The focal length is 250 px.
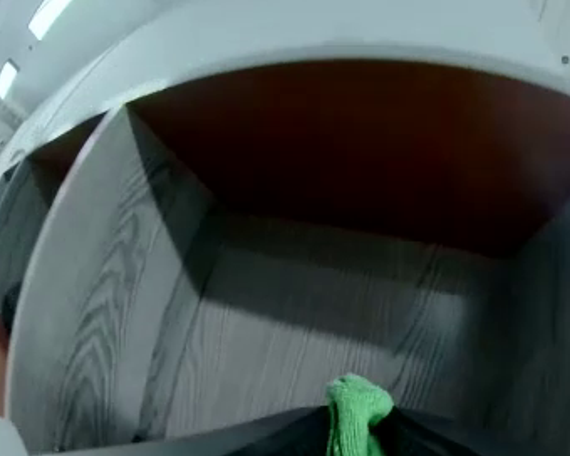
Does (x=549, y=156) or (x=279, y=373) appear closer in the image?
(x=549, y=156)

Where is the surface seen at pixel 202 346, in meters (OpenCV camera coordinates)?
(-0.075, 0.096, 0.204)

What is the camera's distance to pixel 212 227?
0.234m

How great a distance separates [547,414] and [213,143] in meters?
0.223

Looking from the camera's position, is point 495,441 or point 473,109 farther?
point 473,109

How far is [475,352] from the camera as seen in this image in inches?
4.69

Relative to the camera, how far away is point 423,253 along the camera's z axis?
166 millimetres

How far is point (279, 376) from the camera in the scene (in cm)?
16.6

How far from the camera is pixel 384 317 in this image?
15.6cm

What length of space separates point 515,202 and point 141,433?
30.1 centimetres

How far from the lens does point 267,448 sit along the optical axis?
5.7 cm

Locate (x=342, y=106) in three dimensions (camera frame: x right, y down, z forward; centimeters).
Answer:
(2.2, -5.2, 10.4)

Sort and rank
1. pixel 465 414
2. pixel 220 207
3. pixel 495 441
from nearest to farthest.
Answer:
1. pixel 495 441
2. pixel 465 414
3. pixel 220 207

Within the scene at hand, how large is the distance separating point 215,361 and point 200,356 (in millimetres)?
17

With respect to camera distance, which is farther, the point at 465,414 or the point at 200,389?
the point at 200,389

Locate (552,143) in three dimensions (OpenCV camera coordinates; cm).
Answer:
(9.6, -4.0, 6.3)

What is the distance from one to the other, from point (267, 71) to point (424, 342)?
0.174 metres

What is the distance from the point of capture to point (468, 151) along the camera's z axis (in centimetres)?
9.1

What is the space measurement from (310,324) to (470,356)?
116 mm

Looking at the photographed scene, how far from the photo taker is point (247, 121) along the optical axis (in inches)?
5.30

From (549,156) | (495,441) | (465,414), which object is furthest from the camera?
(465,414)

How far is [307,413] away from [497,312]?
14.4 cm

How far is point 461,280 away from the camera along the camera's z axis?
5.73 inches
